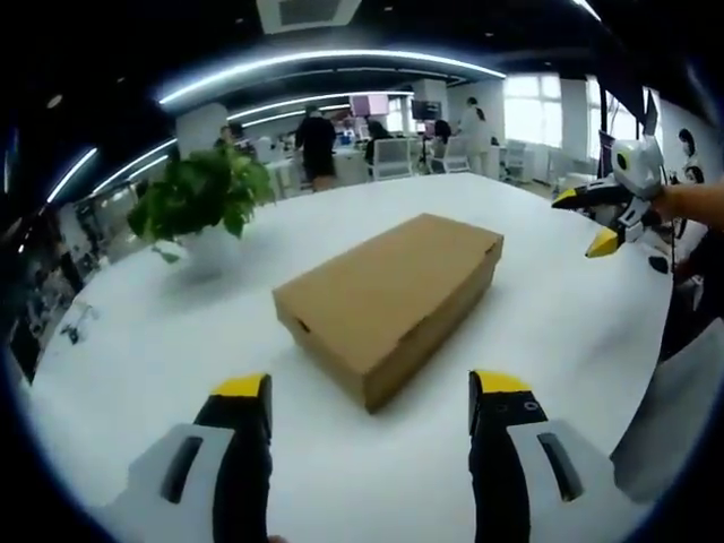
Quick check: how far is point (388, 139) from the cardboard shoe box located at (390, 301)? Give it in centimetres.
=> 271.3cm
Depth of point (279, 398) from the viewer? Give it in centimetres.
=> 23.3cm
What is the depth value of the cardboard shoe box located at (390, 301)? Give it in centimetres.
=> 22.7cm
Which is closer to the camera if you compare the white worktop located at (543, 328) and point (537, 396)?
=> point (537, 396)
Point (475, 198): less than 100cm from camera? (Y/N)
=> Y
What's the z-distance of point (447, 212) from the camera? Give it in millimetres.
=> 666mm
